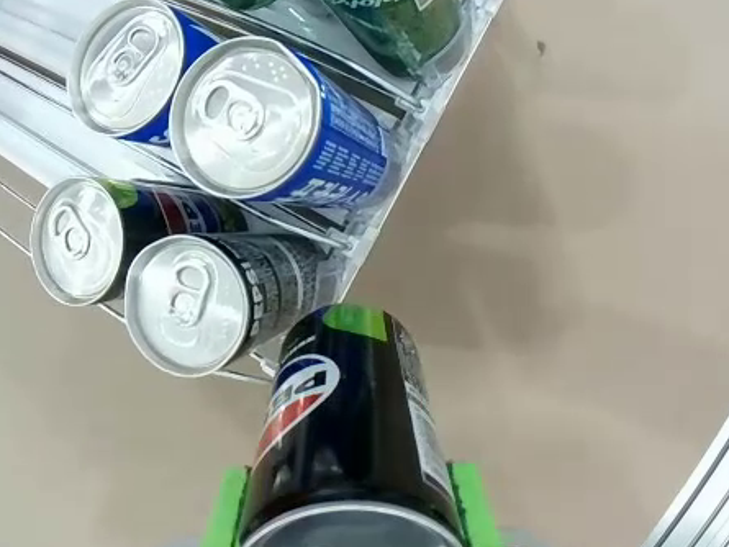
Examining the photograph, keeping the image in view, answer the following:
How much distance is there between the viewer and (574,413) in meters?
0.30

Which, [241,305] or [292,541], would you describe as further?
[241,305]

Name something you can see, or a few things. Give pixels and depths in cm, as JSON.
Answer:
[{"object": "dark can", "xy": [343, 423], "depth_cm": 12.5}]

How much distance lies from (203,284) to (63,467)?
28.6cm

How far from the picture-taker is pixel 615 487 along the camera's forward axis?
297 millimetres

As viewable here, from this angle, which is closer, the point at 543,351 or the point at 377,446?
the point at 377,446

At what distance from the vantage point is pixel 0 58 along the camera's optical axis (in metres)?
0.36

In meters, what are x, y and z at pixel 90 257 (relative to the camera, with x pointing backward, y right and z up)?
(-0.217, -0.109, 0.007)

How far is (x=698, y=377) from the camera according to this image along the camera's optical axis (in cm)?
28.2

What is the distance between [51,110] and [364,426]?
13.72 inches

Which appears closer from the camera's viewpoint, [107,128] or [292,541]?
[292,541]

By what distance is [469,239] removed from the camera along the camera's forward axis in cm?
30.7

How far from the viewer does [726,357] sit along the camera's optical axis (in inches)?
10.93

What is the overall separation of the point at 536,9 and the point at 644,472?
0.857 feet

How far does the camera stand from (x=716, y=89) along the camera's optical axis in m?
0.27

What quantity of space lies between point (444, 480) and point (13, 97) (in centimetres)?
40.5

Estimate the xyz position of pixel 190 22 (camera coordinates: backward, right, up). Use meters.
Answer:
(-0.189, -0.060, 0.089)

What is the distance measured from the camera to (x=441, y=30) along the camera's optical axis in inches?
9.30
